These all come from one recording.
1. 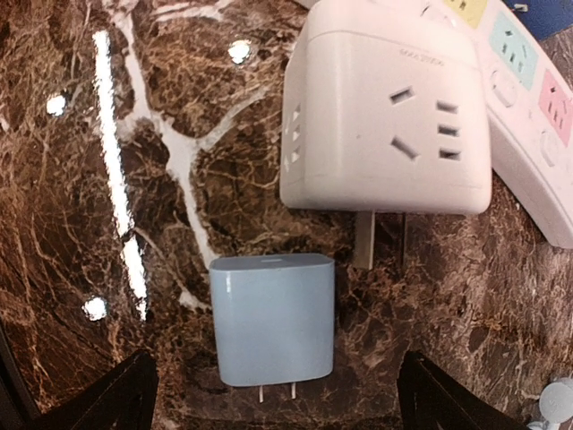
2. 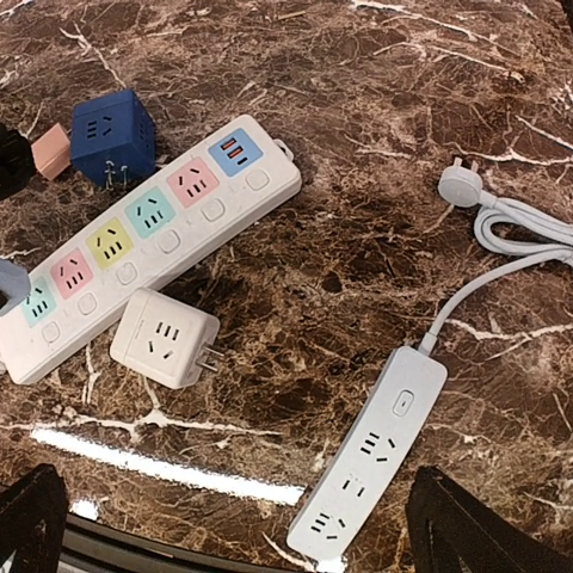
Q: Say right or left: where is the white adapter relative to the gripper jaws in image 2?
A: Left
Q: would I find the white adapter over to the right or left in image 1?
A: Right
